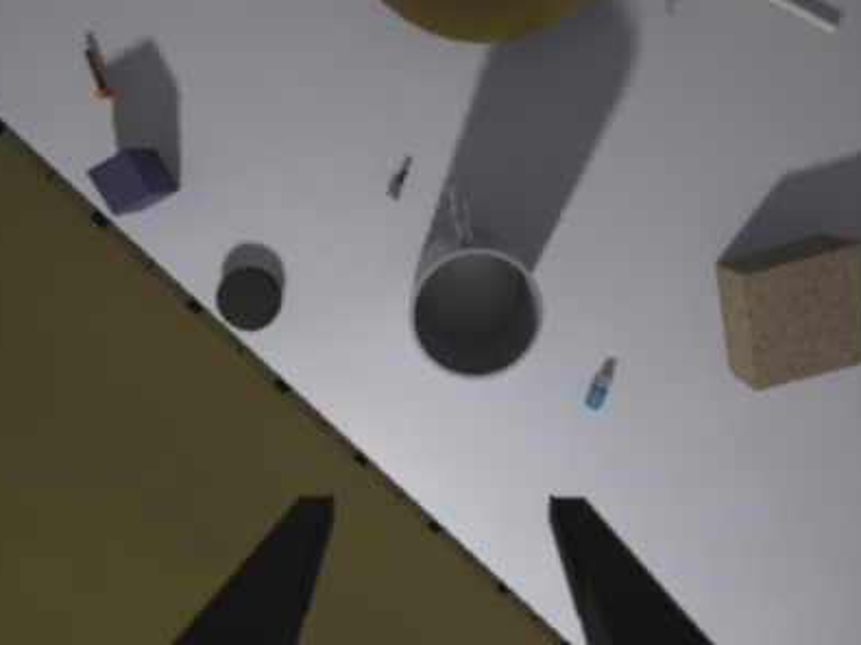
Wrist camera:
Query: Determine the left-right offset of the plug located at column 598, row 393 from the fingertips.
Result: 127 millimetres right
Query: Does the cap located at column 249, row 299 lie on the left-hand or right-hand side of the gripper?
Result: Left
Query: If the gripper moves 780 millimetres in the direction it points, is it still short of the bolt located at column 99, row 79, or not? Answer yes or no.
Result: No
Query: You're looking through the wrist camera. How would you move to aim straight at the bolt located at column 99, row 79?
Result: 236 millimetres left / 126 millimetres up
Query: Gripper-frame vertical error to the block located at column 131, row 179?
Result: 62 millimetres up
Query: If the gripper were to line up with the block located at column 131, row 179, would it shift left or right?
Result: Left
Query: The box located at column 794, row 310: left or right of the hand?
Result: Right
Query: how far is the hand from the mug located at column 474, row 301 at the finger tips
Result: 362 millimetres
